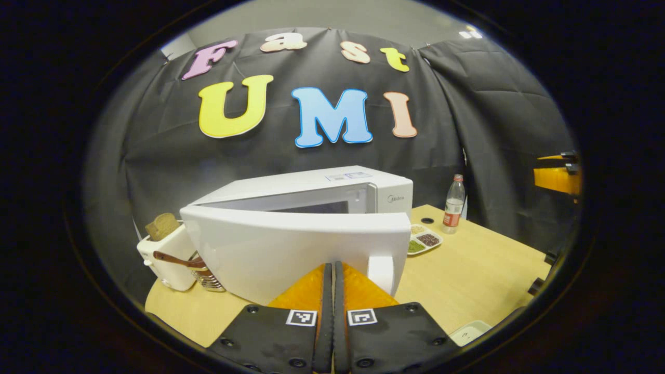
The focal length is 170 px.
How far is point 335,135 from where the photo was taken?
27.38 inches

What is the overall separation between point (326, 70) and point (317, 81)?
10.1 cm

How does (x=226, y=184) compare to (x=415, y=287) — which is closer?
(x=415, y=287)

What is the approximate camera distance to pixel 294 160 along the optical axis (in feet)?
2.255

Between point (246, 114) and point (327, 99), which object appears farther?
point (327, 99)

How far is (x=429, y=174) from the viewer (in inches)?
32.22

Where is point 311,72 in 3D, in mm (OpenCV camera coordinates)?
(-98, -643, 597)

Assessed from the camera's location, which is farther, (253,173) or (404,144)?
(404,144)

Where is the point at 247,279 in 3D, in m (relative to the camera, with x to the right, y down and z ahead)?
(-0.132, 0.156, 0.199)

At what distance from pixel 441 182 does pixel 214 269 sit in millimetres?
1102

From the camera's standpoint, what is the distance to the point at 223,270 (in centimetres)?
20.9

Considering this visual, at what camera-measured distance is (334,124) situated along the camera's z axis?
0.684 meters

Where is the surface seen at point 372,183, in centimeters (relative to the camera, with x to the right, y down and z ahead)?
(7.1, -1.6, 28.6)

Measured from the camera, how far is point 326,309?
7.2 centimetres

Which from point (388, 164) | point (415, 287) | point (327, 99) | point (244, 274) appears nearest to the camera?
point (244, 274)

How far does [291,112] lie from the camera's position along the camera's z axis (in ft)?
2.063

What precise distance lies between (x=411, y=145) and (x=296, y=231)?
0.851 meters

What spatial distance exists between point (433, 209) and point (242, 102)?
1.068m

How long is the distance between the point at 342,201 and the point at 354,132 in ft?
1.772

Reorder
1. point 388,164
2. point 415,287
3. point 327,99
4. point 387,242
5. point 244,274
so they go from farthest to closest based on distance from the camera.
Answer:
point 388,164
point 327,99
point 415,287
point 244,274
point 387,242

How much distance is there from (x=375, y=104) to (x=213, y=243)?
88.1 centimetres

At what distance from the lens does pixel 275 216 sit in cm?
16.2

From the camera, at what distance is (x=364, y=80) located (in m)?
0.676
